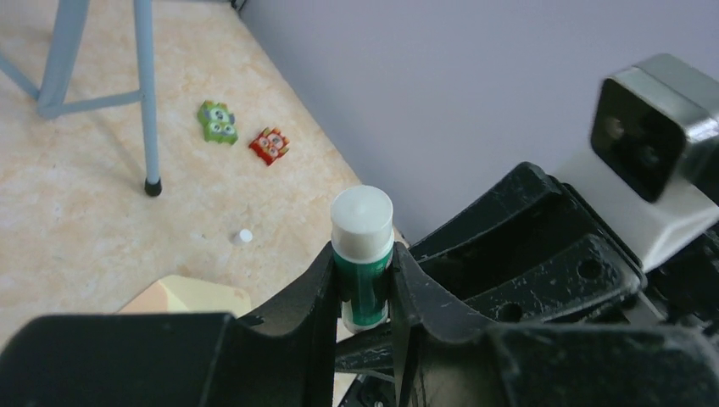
What distance is the spot at [177, 306] from the camera at in cm?
Answer: About 43.4 cm.
Out of the spot at [498, 131] and the spot at [627, 308], which is closer in?
Answer: The spot at [627, 308].
Find the distance between the spot at [399, 209] and the camera. In cm, please.
Answer: About 85.8 cm.
How far is the spot at [114, 52] from where the picture was taken in cm?
Answer: About 53.4 cm.
